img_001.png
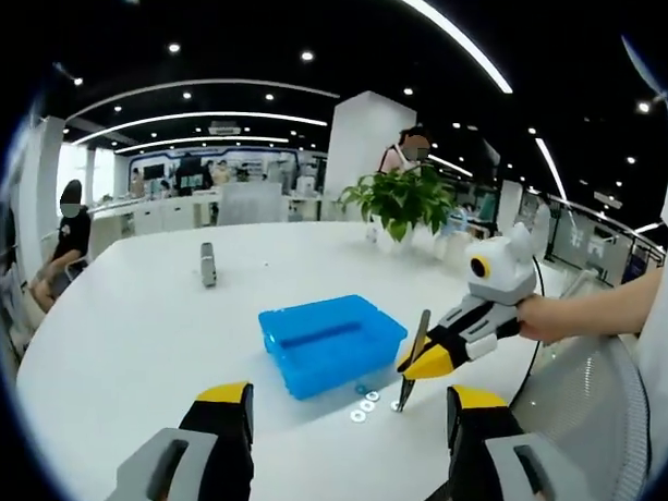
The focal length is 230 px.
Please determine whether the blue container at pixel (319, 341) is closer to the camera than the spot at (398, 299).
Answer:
yes
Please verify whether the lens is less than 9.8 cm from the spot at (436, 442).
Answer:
no
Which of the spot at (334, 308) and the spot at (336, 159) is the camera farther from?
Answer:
spot at (336, 159)
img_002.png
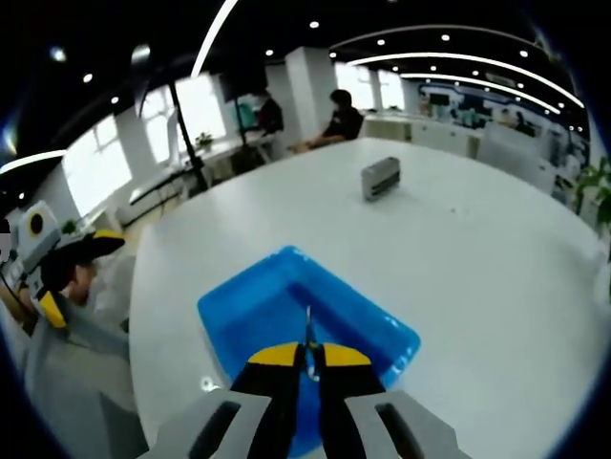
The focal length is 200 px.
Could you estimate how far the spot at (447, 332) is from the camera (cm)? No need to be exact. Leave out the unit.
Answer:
16
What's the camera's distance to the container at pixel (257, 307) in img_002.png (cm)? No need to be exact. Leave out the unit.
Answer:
22
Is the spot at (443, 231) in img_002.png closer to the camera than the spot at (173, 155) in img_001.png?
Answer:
yes
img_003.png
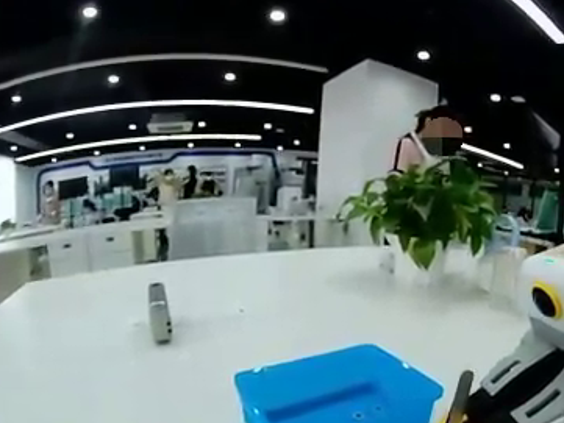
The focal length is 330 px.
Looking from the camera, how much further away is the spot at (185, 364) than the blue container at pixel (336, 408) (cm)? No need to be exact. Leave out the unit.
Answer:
11
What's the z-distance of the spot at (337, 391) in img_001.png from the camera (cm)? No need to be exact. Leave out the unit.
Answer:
23
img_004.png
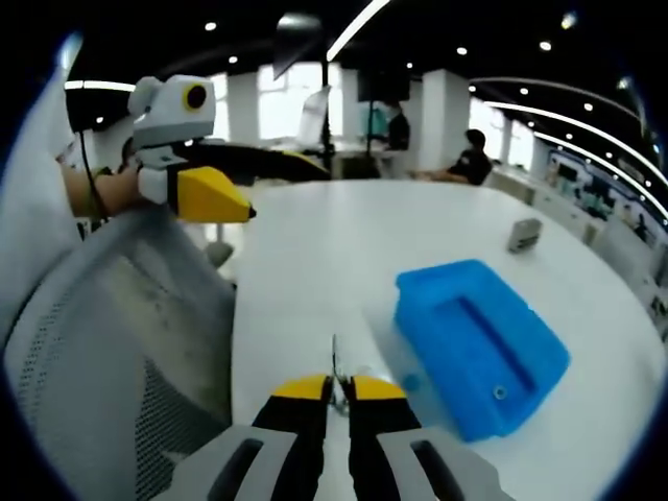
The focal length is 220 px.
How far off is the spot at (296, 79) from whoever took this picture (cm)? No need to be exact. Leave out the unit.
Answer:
280
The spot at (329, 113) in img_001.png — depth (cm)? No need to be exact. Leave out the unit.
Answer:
431
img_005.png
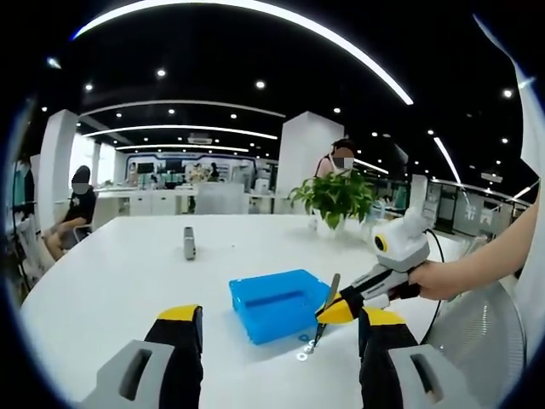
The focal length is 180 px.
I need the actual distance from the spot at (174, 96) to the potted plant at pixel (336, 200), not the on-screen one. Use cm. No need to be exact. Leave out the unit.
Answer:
373
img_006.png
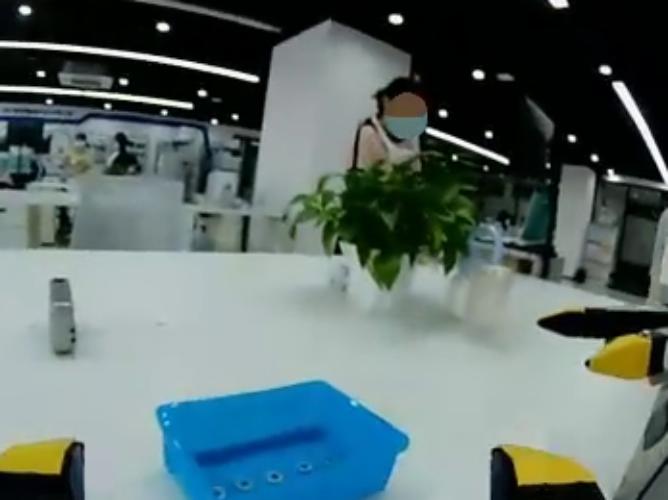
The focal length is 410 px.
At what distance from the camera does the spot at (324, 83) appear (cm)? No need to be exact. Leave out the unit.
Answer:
307
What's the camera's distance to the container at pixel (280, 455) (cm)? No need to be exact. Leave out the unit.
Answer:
32
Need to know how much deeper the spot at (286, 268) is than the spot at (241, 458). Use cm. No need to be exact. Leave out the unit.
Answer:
81
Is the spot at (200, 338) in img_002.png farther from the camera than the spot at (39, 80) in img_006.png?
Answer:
no
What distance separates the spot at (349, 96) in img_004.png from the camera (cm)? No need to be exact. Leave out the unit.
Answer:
317
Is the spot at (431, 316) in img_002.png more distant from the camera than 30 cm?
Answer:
no
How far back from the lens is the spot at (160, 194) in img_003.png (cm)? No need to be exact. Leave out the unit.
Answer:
503
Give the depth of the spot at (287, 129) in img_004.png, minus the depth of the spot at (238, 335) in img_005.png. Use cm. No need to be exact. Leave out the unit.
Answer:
307
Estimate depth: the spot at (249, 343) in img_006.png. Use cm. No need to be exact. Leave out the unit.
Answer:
57
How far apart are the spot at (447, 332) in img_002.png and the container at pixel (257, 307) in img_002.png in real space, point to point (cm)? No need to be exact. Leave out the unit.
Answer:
21
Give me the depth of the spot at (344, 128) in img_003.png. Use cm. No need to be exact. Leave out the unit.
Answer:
345
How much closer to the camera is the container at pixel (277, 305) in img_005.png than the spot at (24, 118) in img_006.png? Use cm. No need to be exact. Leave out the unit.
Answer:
351
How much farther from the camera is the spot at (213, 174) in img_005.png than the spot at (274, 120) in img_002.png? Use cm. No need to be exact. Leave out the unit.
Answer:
291
